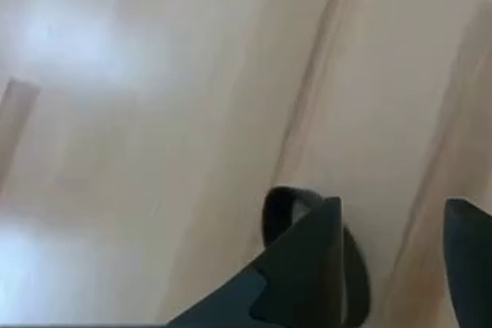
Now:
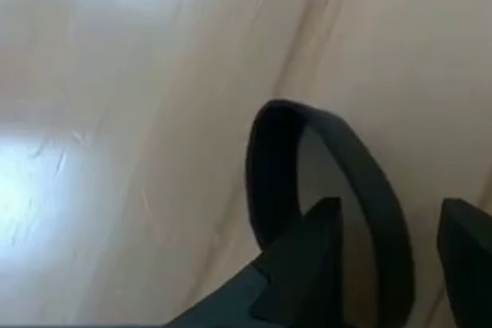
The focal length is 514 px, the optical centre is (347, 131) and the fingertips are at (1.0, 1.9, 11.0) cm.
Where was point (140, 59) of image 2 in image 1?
[179, 168]
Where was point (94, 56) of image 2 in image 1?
[146, 168]
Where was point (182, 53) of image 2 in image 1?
[209, 161]
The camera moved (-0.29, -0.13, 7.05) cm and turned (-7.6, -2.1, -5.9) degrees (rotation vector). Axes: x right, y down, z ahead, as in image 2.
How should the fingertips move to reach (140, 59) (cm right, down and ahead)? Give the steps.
Same point in image 1: (179, 168)
Lens distortion: small
Corrected for the turn = (179, 168) rotated by (7.6, 2.1, 5.9) degrees = (200, 83)
Shift in x = 200 - 140 = 60 px
Pixels from centre = 200 - 347 = -147 px
Depth = (focal length * move right - pixels from centre * move ahead) / shift = (514 * (-0.29) - (-147) * 7.05) / 60 = (-149.06 - (-1036.35)) / 60 = 887.29 / 60 = 14.8 cm
Right of the camera = (x - centre x) * depth / focal length = (140 - 347) * 14.8 / 514 = -6.0 cm
Down from the camera = (y - centre y) * depth / focal length = (59 - 131) * 14.8 / 514 = -2.1 cm
Offset = (right, down, depth) - fingertips = (-6.0, -2.1, 14.8) - (1.0, 1.9, 11.0) = (-7.0, -4.0, 3.8) cm
Would closing now pinch that exact spot? no
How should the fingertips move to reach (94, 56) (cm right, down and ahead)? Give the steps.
Same point in image 1: (146, 168)
Lens distortion: small
Corrected for the turn = (146, 168) rotated by (7.6, 2.1, 5.9) degrees = (168, 80)
Shift in x = 168 - 94 = 74 px
Pixels from centre = 168 - 347 = -179 px
Depth = (focal length * move right - pixels from centre * move ahead) / shift = (514 * (-0.29) - (-179) * 7.05) / 74 = (-149.06 - (-1261.95)) / 74 = 1112.89 / 74 = 15.0 cm
Right of the camera = (x - centre x) * depth / focal length = (94 - 347) * 15.0 / 514 = -7.4 cm
Down from the camera = (y - centre y) * depth / focal length = (56 - 131) * 15.0 / 514 = -2.2 cm
Offset = (right, down, depth) - fingertips = (-7.4, -2.2, 15.0) - (1.0, 1.9, 11.0) = (-8.4, -4.1, 4.0) cm
Would closing now pinch that exact spot? no
